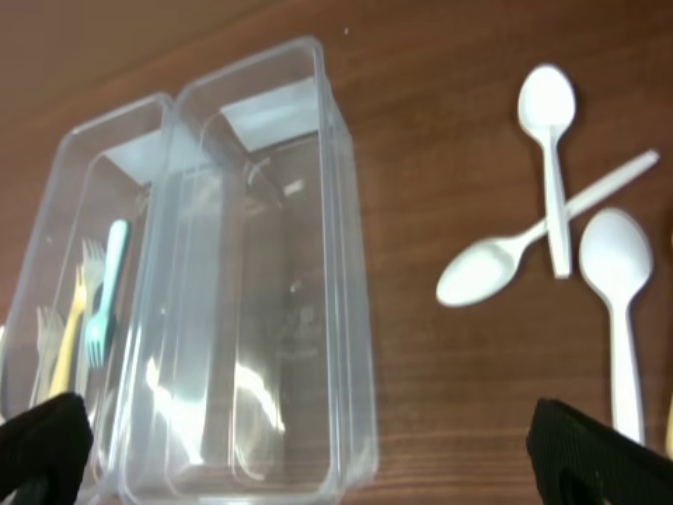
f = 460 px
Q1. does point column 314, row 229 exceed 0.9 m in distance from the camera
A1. No

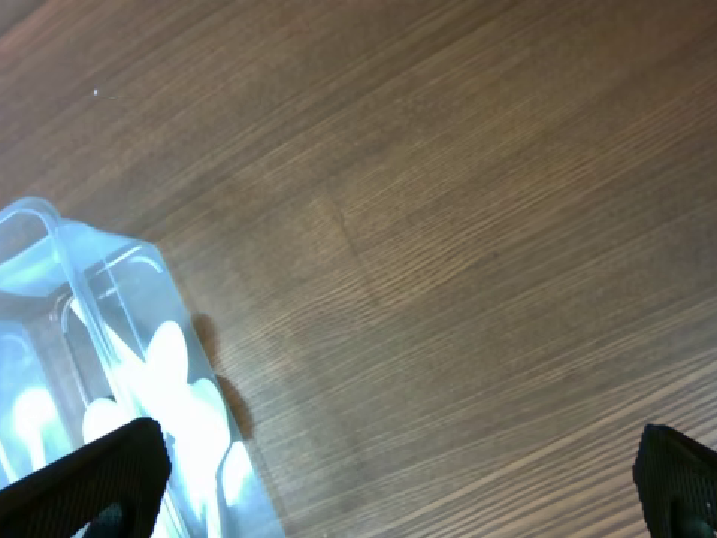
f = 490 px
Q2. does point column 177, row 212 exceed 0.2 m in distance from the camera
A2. Yes

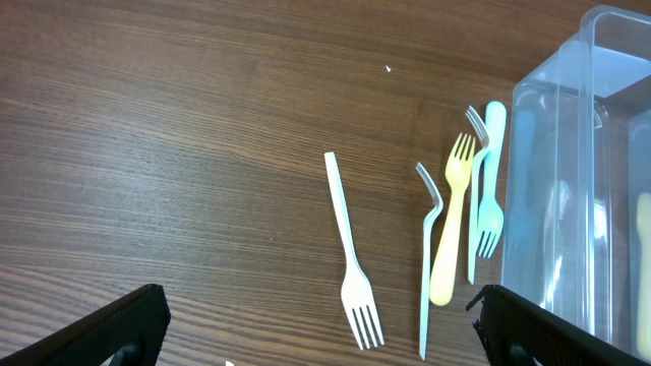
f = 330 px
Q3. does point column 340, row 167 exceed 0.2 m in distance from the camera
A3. Yes

